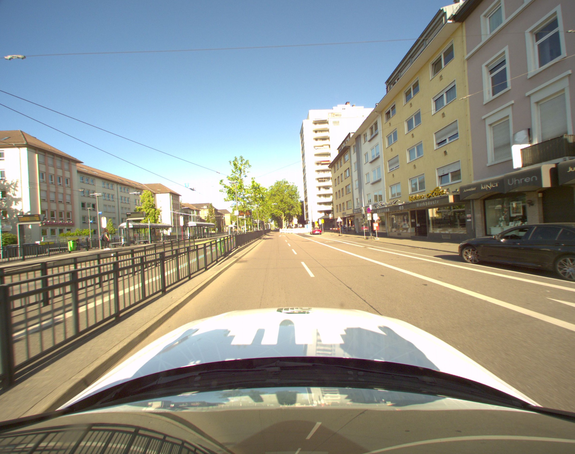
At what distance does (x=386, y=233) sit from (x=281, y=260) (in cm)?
1902

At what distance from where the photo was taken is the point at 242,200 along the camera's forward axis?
763 inches

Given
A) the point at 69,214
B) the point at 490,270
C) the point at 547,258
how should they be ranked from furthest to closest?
the point at 69,214 → the point at 490,270 → the point at 547,258

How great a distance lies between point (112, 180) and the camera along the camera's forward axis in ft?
199

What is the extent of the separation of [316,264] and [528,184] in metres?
10.0

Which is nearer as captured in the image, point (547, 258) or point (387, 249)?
point (547, 258)

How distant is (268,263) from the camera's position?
9539 millimetres

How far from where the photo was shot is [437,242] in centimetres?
1517

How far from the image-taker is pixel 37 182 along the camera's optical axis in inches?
1445

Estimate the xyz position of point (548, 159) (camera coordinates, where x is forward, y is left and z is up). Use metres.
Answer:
(9.57, -11.41, 2.89)

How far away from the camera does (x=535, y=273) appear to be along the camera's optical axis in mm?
6257

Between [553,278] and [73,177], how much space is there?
64129mm

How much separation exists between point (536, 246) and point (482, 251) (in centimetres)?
164

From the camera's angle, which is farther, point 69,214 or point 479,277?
point 69,214

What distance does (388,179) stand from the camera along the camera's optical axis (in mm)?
23912

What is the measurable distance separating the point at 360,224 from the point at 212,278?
29.3 m

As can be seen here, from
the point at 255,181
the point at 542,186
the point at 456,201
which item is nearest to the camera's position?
the point at 542,186

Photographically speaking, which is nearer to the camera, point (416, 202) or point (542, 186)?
point (542, 186)

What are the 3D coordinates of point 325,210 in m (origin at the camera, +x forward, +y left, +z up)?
(72.01, -11.39, 5.19)

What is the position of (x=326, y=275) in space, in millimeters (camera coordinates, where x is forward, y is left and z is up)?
(6754, -1095, -1547)

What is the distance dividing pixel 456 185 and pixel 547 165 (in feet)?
20.0

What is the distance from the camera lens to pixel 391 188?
23.9 metres

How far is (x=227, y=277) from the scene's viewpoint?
684 centimetres
